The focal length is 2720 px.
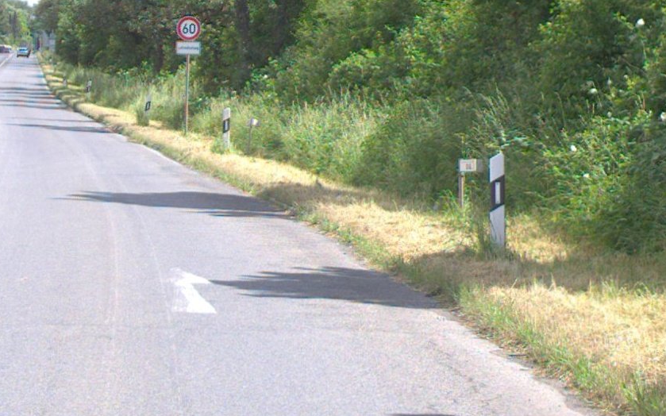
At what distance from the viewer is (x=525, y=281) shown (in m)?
19.7

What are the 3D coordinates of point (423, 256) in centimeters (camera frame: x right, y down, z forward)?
(79, 42, 2364)

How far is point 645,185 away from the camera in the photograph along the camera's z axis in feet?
82.4

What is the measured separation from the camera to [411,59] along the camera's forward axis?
51.2 metres

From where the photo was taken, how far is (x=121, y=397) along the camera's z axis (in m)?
13.1

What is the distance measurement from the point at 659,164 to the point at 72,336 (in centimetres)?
780

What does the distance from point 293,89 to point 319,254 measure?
133ft

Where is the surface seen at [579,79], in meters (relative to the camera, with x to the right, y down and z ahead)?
(2.85, -1.47, 31.52)

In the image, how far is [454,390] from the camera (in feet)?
44.9

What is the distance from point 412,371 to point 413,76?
119ft

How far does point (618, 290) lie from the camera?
19.0 meters

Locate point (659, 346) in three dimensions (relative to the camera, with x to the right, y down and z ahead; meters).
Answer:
(1.74, 0.74, 14.68)

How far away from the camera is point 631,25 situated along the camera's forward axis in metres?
31.1

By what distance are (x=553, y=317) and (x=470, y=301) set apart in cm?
340

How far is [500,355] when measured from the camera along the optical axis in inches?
624

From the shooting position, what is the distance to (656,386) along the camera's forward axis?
13.2 meters

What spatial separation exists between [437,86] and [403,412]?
3432 centimetres
